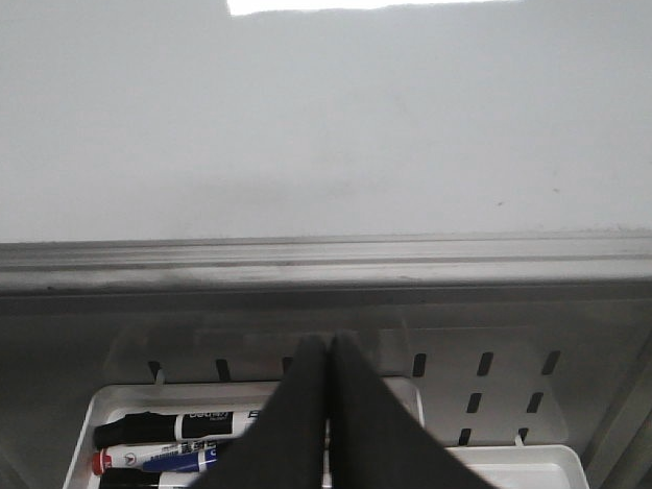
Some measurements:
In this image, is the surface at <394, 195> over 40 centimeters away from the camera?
No.

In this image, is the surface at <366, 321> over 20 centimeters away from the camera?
Yes.

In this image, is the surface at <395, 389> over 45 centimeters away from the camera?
No.

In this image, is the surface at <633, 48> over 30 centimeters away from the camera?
No.

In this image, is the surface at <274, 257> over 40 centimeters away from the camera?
No.

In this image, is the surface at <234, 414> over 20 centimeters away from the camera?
Yes.

